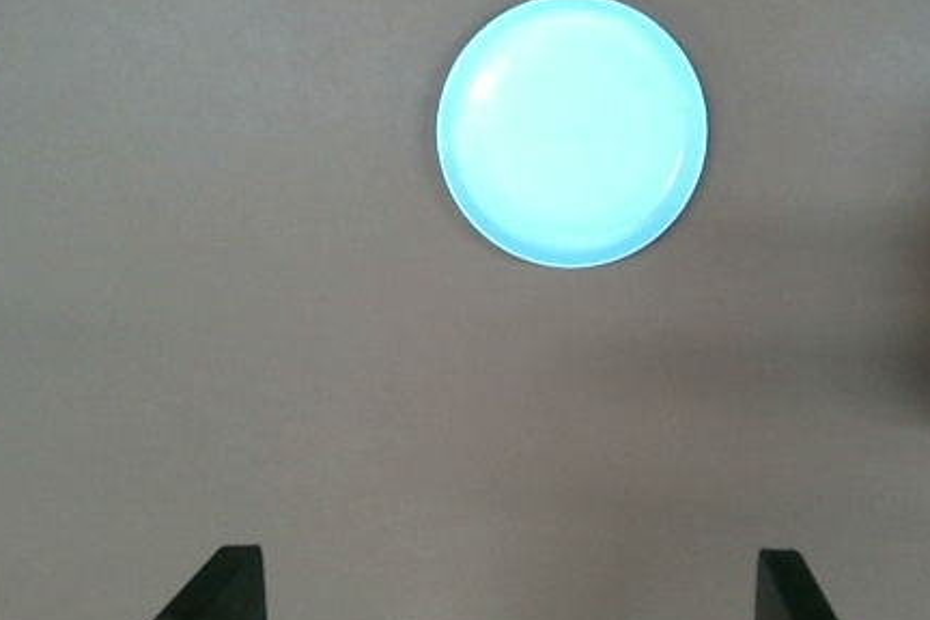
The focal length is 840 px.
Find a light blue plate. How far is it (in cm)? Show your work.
Location: (571, 121)
Opposite edges: (476, 35), (668, 227)
Size in the image = √((668 - 476)² + (227 - 35)²) = 272 px
True size ≈ 18.7 cm
Depth = focal length · true size / size in the image = 840 · 18.7 / 272 = 57.8 cm
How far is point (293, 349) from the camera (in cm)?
61.6
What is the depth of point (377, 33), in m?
0.58
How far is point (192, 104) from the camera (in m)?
0.58
